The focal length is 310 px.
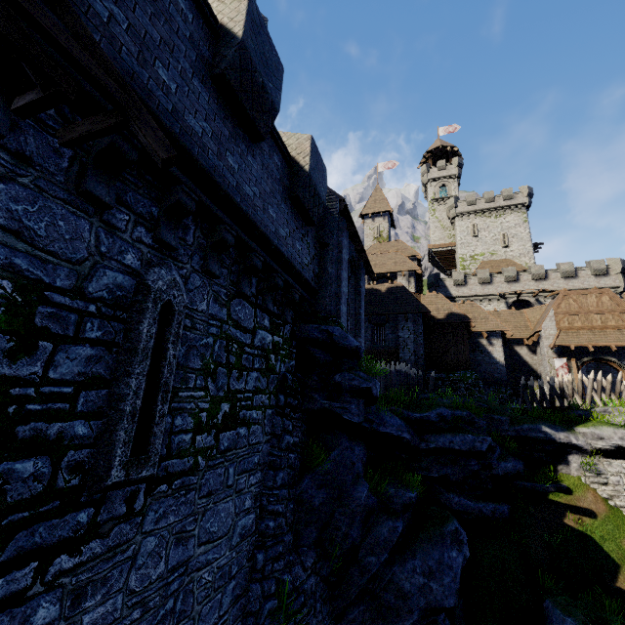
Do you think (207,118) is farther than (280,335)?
No

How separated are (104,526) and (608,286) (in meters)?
49.4

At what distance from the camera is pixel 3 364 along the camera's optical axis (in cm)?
266

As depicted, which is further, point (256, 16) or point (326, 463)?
point (326, 463)

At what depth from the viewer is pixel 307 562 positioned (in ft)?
24.2

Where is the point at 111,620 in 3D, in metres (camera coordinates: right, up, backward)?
(-2.20, -3.37, -3.42)

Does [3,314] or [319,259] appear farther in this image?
[319,259]

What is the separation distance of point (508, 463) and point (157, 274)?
15.3m

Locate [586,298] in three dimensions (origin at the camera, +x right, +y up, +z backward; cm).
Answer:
(2128, 110, -2428)

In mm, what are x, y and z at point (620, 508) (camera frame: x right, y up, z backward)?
(13803, -8772, -14000)

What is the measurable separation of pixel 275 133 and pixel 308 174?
1134mm

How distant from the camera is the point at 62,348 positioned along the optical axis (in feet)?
10.2

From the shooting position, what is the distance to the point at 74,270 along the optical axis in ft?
10.6

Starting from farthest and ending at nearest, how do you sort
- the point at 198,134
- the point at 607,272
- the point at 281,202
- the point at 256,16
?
the point at 607,272 > the point at 281,202 > the point at 256,16 > the point at 198,134

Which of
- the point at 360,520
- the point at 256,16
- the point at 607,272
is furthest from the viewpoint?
the point at 607,272

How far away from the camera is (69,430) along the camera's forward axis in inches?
123

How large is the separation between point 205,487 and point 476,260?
51.3 m

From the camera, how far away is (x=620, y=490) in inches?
558

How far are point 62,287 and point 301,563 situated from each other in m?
7.71

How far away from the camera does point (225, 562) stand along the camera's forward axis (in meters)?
5.28

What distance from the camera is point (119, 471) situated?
344 cm

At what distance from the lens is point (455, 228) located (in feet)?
166

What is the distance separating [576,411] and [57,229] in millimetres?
22855
